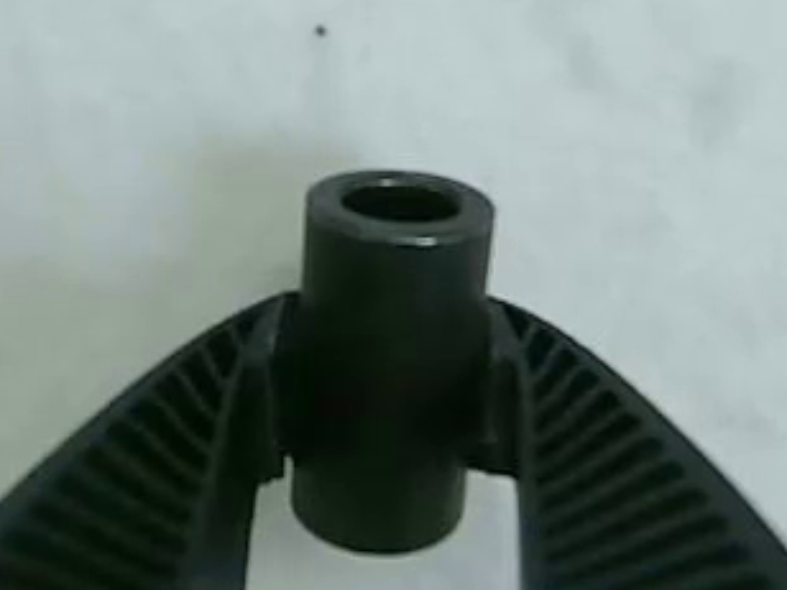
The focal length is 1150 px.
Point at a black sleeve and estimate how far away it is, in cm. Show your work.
Location: (392, 353)
Endpoints: (369, 550), (407, 171)
Apparent span = √((407 − 369)² + (550 − 171)²) = 381 px
Physical span ≈ 4.0 cm
Distance = focal length × physical span / apparent span = 1150 × 4.0 / 381 = 12.1 cm
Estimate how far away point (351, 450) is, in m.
0.117
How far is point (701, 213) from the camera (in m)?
0.136
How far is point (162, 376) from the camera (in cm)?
11.2
